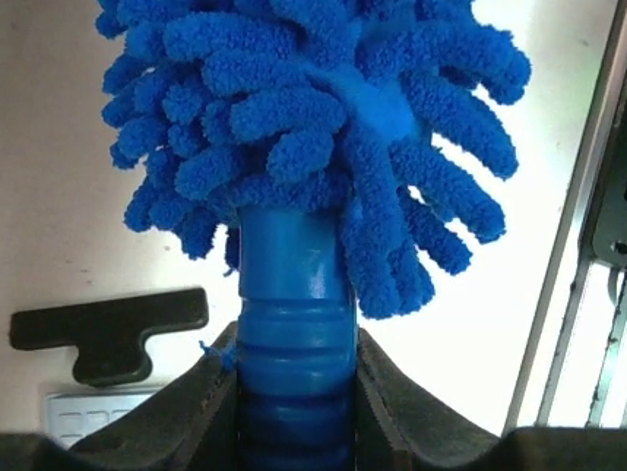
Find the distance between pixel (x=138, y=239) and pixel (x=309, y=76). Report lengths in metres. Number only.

0.226

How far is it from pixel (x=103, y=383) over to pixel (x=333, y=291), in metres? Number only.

0.215

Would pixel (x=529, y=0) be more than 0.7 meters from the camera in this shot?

no

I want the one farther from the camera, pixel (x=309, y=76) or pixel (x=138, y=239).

pixel (x=138, y=239)

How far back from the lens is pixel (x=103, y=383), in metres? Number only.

0.283

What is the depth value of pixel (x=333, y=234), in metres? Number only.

0.109

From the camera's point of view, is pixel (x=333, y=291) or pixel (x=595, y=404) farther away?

pixel (x=595, y=404)

